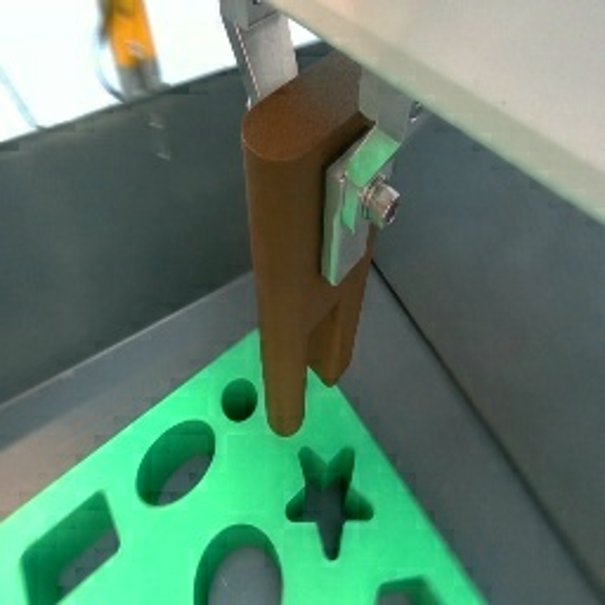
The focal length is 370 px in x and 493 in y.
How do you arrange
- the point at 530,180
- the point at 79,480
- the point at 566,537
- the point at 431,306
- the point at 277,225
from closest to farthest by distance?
the point at 277,225 < the point at 79,480 < the point at 566,537 < the point at 530,180 < the point at 431,306

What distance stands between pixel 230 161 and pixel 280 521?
229 mm

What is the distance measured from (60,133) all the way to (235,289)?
0.18 meters

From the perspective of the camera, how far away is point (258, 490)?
24.0cm

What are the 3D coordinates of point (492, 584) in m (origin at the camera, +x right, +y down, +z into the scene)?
(0.141, 0.152, 0.261)

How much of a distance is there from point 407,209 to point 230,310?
19.5 centimetres

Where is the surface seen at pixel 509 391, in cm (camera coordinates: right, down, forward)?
(17.6, 5.5, 30.1)

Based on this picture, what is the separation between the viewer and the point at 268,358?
175 millimetres

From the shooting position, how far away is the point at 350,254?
14.6cm

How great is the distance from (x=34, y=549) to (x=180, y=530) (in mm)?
90

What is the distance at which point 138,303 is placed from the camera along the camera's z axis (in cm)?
34.3

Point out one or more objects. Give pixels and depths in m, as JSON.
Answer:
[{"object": "star cut-out", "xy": [329, 495], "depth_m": 0.282}]

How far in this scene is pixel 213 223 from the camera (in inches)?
13.78

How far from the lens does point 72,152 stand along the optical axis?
0.27m

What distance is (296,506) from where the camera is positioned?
247mm

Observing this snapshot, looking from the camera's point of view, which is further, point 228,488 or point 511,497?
point 511,497

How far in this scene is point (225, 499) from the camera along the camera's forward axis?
0.24 metres

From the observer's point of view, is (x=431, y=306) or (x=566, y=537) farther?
(x=431, y=306)
